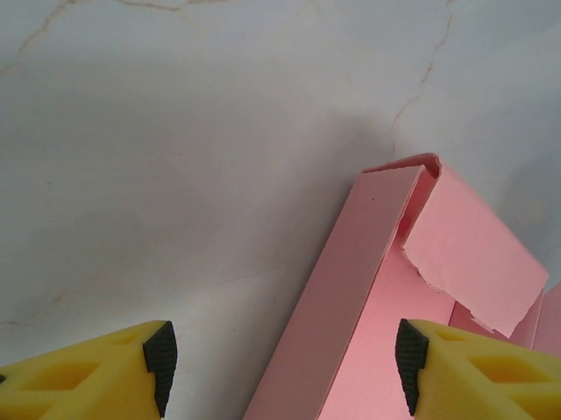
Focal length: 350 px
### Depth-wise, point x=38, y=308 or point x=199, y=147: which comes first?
point x=38, y=308

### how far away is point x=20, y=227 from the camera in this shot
around 11.0 cm

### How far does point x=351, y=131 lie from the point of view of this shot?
around 17.6 cm

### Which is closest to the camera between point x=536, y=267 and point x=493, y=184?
point x=536, y=267

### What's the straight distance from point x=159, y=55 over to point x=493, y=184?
around 21.7 cm

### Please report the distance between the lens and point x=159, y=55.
around 13.5 cm

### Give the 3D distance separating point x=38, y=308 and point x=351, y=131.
around 15.1 cm

